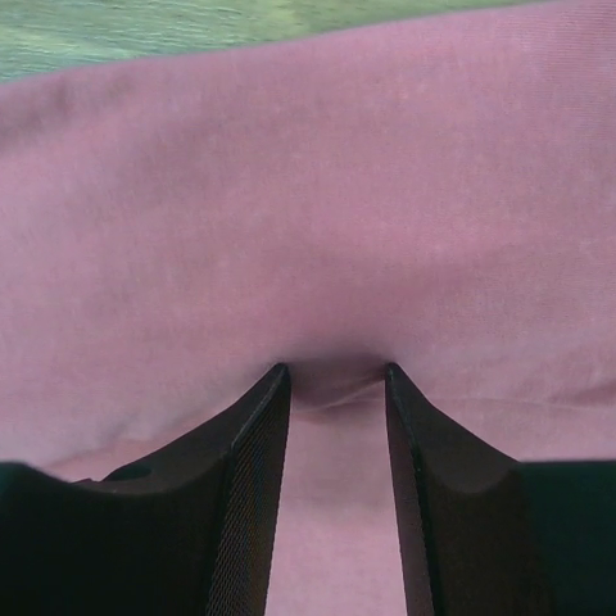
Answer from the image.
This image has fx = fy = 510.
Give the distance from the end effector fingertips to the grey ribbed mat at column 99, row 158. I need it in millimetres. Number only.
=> Grey ribbed mat not found.
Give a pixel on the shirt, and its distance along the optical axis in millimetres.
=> column 363, row 191, 145 mm
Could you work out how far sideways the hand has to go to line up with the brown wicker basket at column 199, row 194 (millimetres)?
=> No brown wicker basket in this image.
